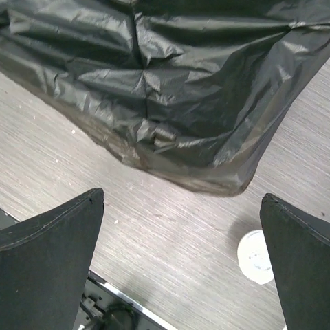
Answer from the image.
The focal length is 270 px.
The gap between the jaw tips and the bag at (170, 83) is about 8.2 cm.
